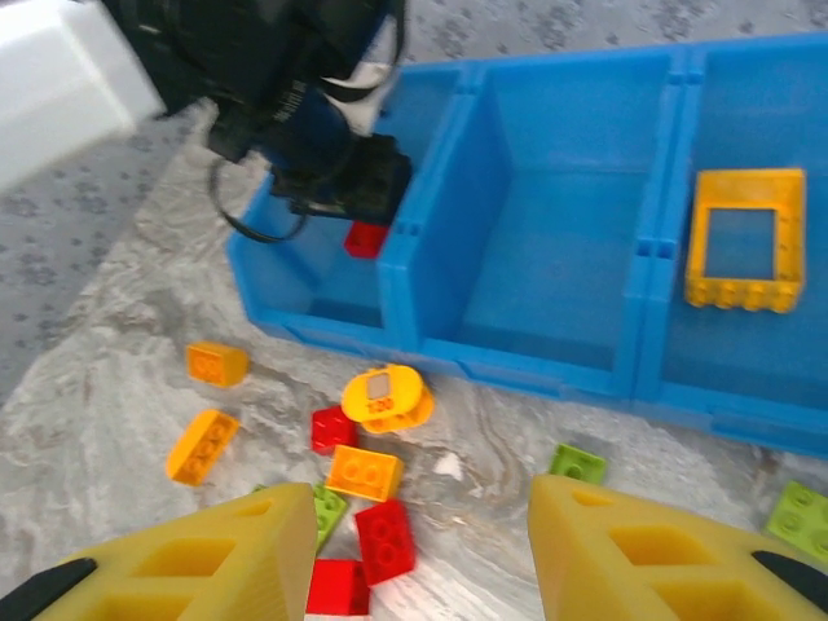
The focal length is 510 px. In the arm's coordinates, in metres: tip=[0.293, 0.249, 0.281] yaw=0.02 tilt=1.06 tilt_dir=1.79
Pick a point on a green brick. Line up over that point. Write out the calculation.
Green brick: pixel (573, 462)
Spot straight below the gripper: (571, 598)
Error right in the image: about 0.016 m
Error up in the image: about 0.075 m
Image right, in the arm's axes = (cos(yaw), sin(yaw)) = (cos(0.02), sin(0.02)) = (1.000, 0.020)
Image up, in the arm's axes = (-sin(yaw), cos(yaw)) = (-0.020, 1.000)
Move = error right * image right + error up * image up = 0.016 * (1.000, 0.020) + 0.075 * (-0.020, 1.000) = (0.015, 0.075) m
Goal = tip + move = (0.293, 0.249) + (0.015, 0.075) = (0.308, 0.324) m
Length of the move = sqrt(0.015^2 + 0.075^2) = 0.076 m
Lined up before the move (within 0.02 m)? 0.076 >= 0.02, so no
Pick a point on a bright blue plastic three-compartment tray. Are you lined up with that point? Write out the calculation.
Bright blue plastic three-compartment tray: pixel (527, 272)
Spot straight below the gripper: (571, 598)
Error right in the image: about 0.007 m (measured parallel to the ground, though from here the point appears left of the landing spot)
Error up in the image: about 0.236 m
Image right, in the arm's axes = (cos(yaw), sin(yaw)) = (cos(0.02), sin(0.02)) = (1.000, 0.020)
Image up, in the arm's axes = (-sin(yaw), cos(yaw)) = (-0.020, 1.000)
Move = error right * image right + error up * image up = 0.007 * (1.000, 0.020) + 0.236 * (-0.020, 1.000) = (0.002, 0.236) m
Goal = tip + move = (0.293, 0.249) + (0.002, 0.236) = (0.295, 0.485) m
Length of the move = sqrt(0.002^2 + 0.236^2) = 0.236 m
Lined up (within 0.02 m)? 0.236 >= 0.02, so no
